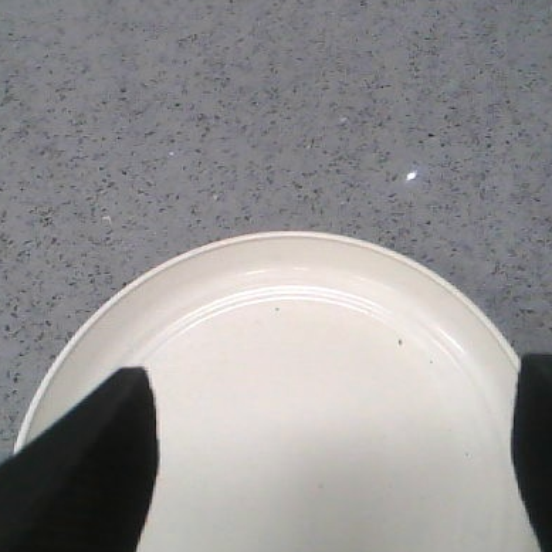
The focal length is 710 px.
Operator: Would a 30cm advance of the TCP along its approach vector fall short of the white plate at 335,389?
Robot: No.
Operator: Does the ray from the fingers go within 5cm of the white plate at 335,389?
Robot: No.
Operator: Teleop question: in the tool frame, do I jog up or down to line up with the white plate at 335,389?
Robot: Down.
